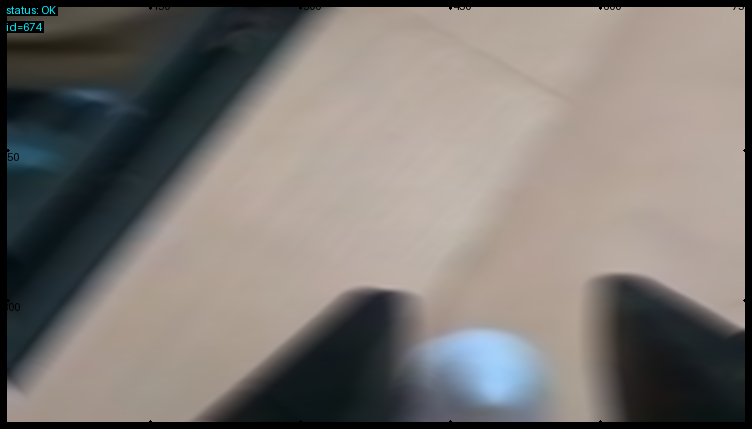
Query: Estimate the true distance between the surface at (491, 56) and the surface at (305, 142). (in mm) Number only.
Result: 36
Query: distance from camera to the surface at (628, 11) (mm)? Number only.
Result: 162
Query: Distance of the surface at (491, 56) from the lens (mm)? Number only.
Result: 159
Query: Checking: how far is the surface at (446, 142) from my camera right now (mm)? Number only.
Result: 153
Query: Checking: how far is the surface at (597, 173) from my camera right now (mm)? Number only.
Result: 151
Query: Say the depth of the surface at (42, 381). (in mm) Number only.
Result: 139
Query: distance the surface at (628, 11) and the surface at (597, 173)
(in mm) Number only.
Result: 34
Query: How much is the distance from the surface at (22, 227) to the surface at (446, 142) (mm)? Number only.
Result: 70
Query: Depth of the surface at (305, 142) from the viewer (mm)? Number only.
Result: 152
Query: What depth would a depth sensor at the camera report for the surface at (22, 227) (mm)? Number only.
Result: 148
